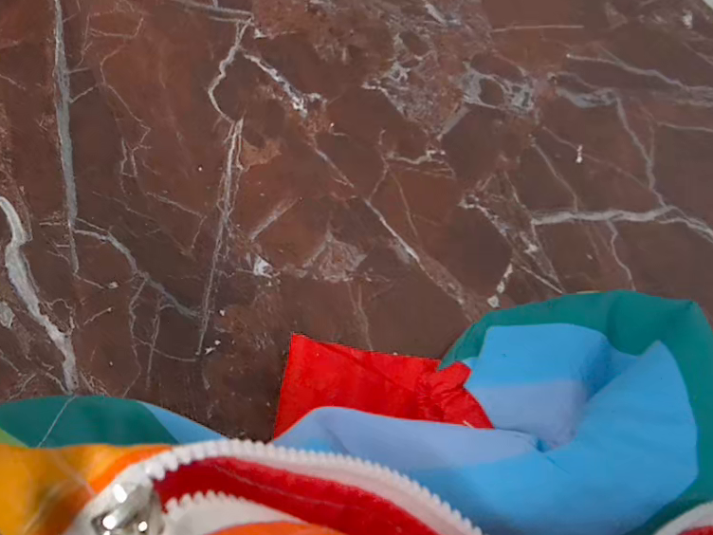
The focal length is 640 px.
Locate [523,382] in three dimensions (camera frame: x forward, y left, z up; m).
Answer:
(0.323, -0.067, -0.047)

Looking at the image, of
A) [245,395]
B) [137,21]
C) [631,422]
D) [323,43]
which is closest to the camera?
[631,422]

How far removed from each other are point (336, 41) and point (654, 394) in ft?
0.829

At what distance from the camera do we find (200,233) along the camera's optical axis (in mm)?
341

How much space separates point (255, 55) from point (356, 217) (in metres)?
0.120

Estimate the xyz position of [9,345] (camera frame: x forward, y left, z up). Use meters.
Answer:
(0.283, 0.168, -0.037)

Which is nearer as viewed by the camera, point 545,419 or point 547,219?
point 545,419

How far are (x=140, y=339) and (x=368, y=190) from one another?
0.153 metres

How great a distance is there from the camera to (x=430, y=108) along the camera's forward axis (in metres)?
0.422

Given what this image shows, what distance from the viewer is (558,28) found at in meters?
0.479

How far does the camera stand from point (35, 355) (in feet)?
0.937

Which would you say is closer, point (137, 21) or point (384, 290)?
point (384, 290)

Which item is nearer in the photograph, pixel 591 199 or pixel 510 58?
pixel 591 199

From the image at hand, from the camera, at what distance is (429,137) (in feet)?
1.352

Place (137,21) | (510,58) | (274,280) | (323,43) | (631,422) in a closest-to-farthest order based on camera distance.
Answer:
(631,422), (274,280), (137,21), (323,43), (510,58)

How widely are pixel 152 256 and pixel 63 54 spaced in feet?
0.472

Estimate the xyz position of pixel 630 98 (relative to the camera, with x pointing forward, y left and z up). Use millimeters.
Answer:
(465, -153, 96)

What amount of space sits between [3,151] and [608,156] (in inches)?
13.81

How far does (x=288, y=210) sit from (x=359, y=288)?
0.056 metres

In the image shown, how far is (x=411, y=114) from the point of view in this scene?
0.416 metres

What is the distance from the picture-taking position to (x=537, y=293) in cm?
38.5

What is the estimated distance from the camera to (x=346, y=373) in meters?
0.318

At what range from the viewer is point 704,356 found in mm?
317
